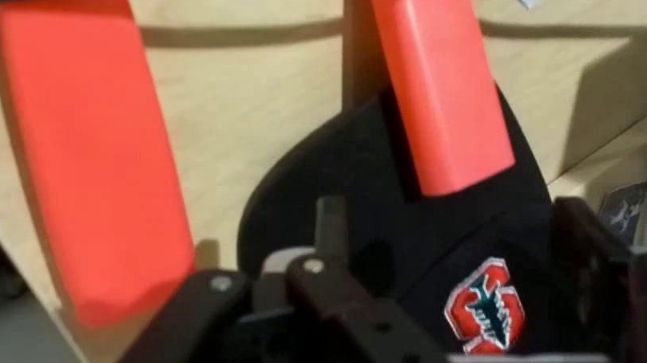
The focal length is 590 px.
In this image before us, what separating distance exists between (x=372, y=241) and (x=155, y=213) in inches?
3.45

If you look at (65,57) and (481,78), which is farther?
(481,78)

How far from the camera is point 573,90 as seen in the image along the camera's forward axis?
32.4cm

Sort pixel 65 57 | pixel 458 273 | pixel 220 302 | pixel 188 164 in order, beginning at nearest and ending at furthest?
pixel 220 302 → pixel 65 57 → pixel 188 164 → pixel 458 273

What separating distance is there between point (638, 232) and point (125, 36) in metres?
0.35

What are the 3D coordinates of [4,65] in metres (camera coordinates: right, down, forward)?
(-0.091, -0.033, 0.171)

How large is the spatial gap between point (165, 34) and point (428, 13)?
9.1 cm

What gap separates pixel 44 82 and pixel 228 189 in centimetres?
8.2

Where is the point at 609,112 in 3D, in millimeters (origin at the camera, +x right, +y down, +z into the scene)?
(175, -42, 353)

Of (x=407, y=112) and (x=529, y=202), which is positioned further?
(x=529, y=202)

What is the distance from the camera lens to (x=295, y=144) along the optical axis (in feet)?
0.78

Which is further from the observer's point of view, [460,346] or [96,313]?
[460,346]

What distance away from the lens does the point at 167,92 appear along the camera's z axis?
0.659 ft

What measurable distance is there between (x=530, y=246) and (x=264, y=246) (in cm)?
11.8

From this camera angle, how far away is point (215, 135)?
0.709ft

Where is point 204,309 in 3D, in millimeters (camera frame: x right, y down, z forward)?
(-21, 23, 107)

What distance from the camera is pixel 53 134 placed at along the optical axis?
0.546ft

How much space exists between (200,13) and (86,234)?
0.263 feet

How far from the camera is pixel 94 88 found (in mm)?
168

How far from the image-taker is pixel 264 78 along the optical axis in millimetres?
219

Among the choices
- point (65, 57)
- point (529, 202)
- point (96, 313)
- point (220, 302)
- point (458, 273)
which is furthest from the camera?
point (529, 202)

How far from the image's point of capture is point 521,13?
28.0 centimetres

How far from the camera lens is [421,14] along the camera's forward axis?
0.676 feet
